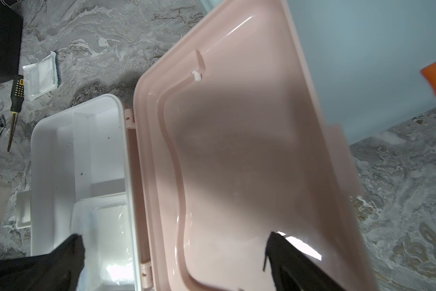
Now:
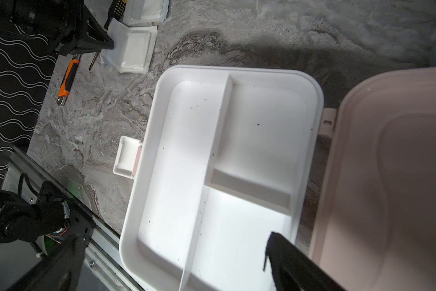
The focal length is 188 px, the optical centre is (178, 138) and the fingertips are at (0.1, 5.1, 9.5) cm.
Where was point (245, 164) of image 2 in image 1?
[105, 170]
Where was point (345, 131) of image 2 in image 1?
[142, 119]
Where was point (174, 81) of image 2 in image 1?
[49, 132]
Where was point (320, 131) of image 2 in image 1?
[126, 126]
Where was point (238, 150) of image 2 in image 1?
[99, 162]
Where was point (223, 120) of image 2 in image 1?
[86, 145]
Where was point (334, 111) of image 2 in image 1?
[129, 109]
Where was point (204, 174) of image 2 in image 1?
[76, 193]
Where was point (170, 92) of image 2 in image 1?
[51, 141]
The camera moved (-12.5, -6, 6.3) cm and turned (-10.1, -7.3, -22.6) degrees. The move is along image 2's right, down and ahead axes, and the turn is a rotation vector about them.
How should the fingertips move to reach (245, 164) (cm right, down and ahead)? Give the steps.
Same point in image 1: (105, 170)
Lens distortion: small
Corrected for the turn = (105, 170) rotated by (10.1, 7.3, 22.6) degrees = (131, 112)
Parallax in x = 131 − 245 = -114 px
Pixels from centre = 131 − 178 = -47 px
Depth = (focal length × move right − pixels from centre × move ahead) / parallax = (188 × (-12.5) − (-47) × 6.3) / (-114) = (-2350 − (-296.1)) / (-114) = -2053.9 / (-114) = 18.0 cm
Right of the camera ≈ 6.5 cm
Down from the camera ≈ 2.3 cm
From the fingertips = (right, down, depth) − fingertips = (6.5, 2.3, 18.0) − (0.1, 5.1, 9.5) = (6.4, -2.8, 8.5) cm
Between the fingers? no
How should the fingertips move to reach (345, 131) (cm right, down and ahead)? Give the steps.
Same point in image 1: (142, 119)
Lens distortion: small
Corrected for the turn = (142, 119) rotated by (10.1, 7.3, 22.6) degrees = (182, 78)
Parallax in x = 182 − 345 = -163 px
Pixels from centre = 182 − 178 = 4 px
Depth = (focal length × move right − pixels from centre × move ahead) / parallax = (188 × (-12.5) − 4 × 6.3) / (-163) = (-2350 − 25.2) / (-163) = -2375.2 / (-163) = 14.6 cm
Right of the camera = (x − centre x) × depth / focal length = (345 − 178) × 14.6 / 188 = 13.0 cm
Down from the camera = (y − centre y) × depth / focal length = (131 − 138) × 14.6 / 188 = -0.5 cm
From the fingertips = (right, down, depth) − fingertips = (13.0, -0.5, 14.6) − (0.1, 5.1, 9.5) = (12.9, -5.6, 5.1) cm
Between the fingers? no
